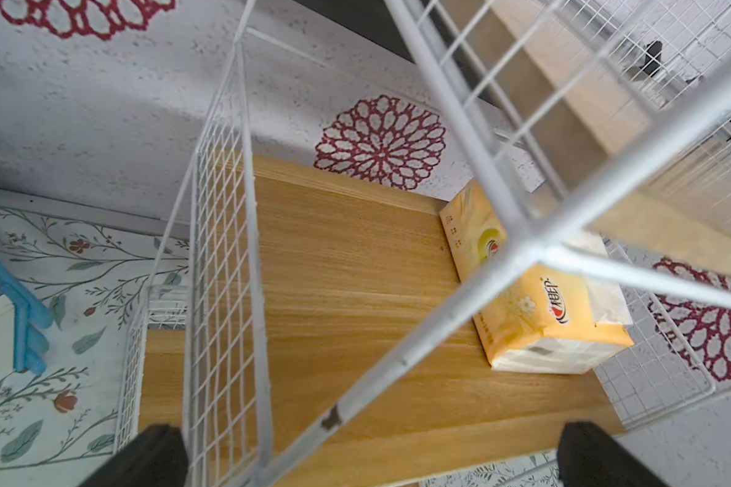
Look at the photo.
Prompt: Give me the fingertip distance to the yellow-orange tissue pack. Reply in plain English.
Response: 17.9 cm from the fingertips.

